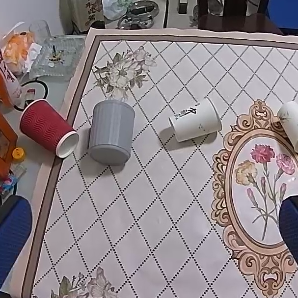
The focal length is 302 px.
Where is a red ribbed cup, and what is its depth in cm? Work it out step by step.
Location: (46, 127)
Edges: (36, 143), (62, 116)
Size in the image = sqrt((62 - 36)^2 + (143 - 116)^2) = 37 px
Actual size: about 7.4 cm
Depth = focal length * actual size / size in the image = 302 * 7.4 / 37 = 60.4 cm
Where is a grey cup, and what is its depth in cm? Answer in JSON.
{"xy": [111, 132], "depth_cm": 54.2}
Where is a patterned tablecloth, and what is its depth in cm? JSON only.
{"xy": [151, 218], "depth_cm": 50.9}
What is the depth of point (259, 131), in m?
0.601
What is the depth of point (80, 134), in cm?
62.8
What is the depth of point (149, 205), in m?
0.525
